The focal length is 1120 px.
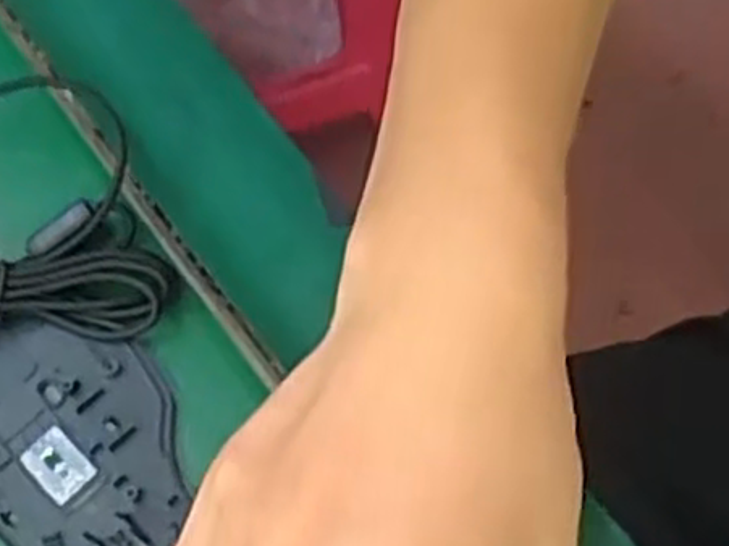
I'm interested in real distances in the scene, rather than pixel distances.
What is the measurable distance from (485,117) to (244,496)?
4.45 inches

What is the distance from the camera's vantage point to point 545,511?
0.897 ft

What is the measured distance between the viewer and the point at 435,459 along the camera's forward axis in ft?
0.87

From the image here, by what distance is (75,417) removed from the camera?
357 millimetres

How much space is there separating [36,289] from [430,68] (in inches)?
6.08

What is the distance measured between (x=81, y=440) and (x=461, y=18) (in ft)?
0.57

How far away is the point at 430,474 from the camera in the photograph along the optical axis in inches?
10.37

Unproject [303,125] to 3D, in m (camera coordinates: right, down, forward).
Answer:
(-0.062, -0.147, 1.125)

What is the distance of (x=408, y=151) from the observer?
296 millimetres

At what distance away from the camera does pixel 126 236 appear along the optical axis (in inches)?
15.16

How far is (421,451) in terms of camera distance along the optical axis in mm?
264

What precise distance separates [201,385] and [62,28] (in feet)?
0.51

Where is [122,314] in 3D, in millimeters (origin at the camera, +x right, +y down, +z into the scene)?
(-80, 14, 366)

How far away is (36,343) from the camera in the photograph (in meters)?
0.37

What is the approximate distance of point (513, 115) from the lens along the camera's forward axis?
0.29 meters

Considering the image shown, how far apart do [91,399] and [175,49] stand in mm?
134

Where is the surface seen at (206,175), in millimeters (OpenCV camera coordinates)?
(-56, -35, 395)

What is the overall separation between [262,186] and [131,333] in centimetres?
6.9
